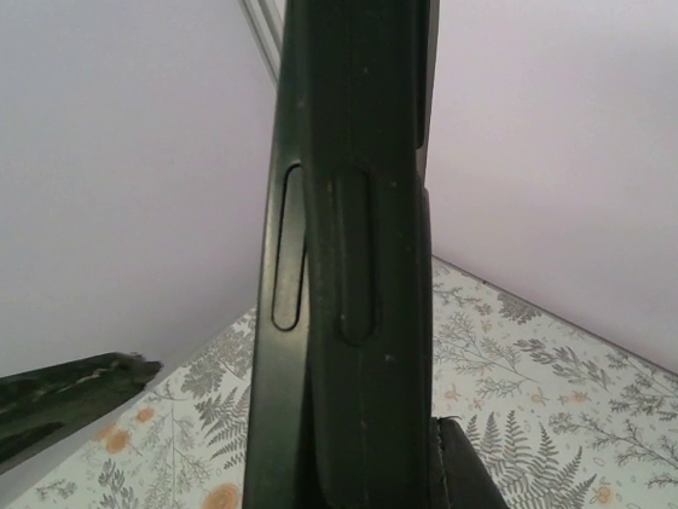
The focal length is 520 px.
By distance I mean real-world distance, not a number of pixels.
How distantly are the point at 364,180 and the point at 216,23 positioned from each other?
0.641 meters

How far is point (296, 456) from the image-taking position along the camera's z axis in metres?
0.059

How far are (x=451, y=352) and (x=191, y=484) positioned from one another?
307mm

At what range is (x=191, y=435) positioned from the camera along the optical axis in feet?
1.974

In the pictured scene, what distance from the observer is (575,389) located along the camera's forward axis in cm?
48.7

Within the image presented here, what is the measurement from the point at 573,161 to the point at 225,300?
524mm

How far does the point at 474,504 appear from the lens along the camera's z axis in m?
0.060

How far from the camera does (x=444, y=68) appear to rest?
0.469 meters

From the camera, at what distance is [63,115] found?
565 millimetres

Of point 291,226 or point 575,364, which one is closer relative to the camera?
point 291,226

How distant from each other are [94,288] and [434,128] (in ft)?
1.437

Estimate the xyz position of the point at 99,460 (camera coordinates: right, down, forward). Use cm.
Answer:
(-27.0, 23.4, 61.8)

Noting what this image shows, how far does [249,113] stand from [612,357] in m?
0.520

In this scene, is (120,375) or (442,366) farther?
(442,366)

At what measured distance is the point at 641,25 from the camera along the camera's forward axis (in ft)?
1.003

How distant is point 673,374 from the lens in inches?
18.23

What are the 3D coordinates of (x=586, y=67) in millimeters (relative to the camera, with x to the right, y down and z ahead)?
(176, -134, 353)

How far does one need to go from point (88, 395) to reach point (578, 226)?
0.448 metres

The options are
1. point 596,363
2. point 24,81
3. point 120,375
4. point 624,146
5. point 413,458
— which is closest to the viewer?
point 413,458

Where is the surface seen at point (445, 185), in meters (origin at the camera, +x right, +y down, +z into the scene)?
(0.122, -0.078, 0.583)

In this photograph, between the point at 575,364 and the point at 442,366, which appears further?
the point at 442,366

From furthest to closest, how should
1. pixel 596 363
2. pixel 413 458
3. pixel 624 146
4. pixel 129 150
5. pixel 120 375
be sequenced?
pixel 129 150
pixel 596 363
pixel 624 146
pixel 120 375
pixel 413 458

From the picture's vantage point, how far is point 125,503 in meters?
0.564
